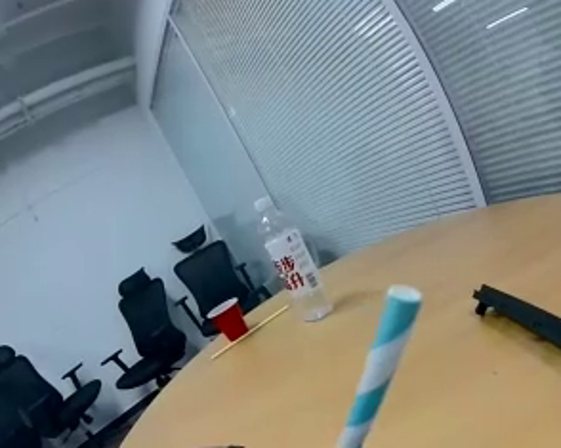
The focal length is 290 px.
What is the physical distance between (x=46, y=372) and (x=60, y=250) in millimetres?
1140

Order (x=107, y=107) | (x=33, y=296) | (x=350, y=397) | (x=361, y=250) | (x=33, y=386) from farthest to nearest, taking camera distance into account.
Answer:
(x=107, y=107)
(x=33, y=296)
(x=33, y=386)
(x=361, y=250)
(x=350, y=397)

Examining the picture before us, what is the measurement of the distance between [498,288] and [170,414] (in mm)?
530

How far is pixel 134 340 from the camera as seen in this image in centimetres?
224.8

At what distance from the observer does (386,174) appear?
107.1 centimetres

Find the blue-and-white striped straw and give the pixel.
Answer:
[369,401]

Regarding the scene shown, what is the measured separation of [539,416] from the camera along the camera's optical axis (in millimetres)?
123

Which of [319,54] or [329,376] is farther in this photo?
[319,54]

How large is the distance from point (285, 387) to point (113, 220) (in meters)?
2.72

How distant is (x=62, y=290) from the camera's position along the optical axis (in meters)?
2.25

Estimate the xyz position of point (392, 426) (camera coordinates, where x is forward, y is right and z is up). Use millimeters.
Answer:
(186, 93, -161)

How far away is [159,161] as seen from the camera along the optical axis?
2773mm

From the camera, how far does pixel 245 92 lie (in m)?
1.53

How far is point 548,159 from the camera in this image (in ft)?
1.98

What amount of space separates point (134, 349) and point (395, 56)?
9.294 ft

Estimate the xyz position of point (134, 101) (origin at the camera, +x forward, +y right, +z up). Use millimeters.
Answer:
(2791, -1423, 1268)

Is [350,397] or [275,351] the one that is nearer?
[350,397]

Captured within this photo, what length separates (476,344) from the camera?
230 millimetres
